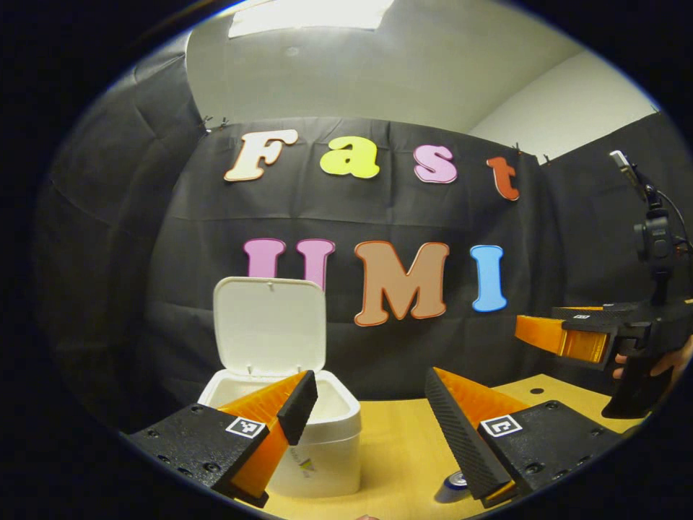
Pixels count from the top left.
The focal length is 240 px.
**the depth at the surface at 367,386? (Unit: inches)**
The distance from the camera to the surface at 367,386 is 27.0 in.

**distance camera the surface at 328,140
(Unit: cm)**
In camera coordinates, the surface at 328,140 has a depth of 84.2 cm.

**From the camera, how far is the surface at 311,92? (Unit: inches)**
The distance from the camera to the surface at 311,92 is 58.5 in.

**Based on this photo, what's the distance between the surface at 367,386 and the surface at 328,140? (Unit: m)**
distance from the surface at 367,386 to the surface at 328,140 is roughly 1.090 m

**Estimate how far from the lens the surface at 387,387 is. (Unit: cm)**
The z-distance from the camera to the surface at 387,387 is 68.3 cm.

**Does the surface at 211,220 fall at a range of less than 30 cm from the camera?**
Nope

